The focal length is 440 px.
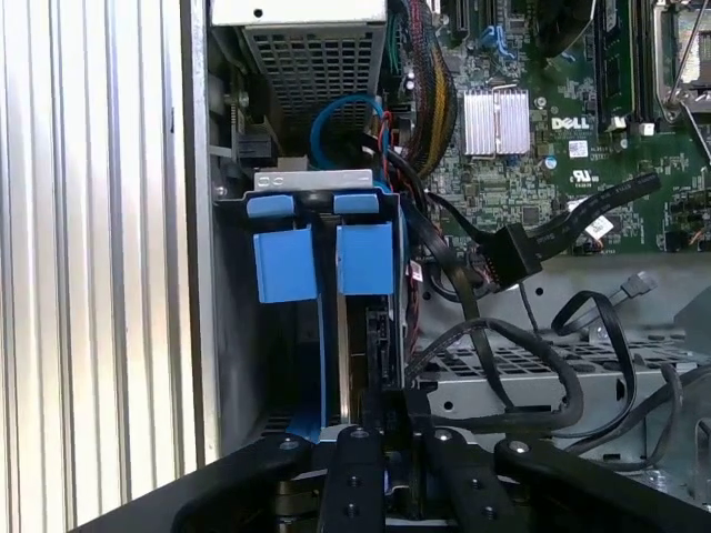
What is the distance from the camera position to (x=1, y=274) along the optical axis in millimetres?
314

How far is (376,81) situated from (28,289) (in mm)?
289

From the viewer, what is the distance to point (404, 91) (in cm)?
29.4

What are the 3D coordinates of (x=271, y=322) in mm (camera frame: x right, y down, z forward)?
(-50, 30, 258)

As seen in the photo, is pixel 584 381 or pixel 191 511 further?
pixel 584 381

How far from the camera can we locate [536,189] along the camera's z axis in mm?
300

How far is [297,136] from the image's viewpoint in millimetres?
252

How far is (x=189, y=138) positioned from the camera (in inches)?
5.92

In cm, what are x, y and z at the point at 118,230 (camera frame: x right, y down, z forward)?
(-17.3, -3.0, 31.7)

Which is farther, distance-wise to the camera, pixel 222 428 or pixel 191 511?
pixel 222 428

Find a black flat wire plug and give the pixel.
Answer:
[518, 253]

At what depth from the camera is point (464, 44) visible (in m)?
0.299

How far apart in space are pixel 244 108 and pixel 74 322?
0.230 metres

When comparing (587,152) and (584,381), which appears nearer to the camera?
(584,381)

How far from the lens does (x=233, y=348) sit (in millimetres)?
190

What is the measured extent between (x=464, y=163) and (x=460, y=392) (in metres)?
0.157

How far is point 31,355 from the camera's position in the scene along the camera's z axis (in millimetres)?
314

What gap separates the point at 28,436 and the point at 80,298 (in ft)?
0.352
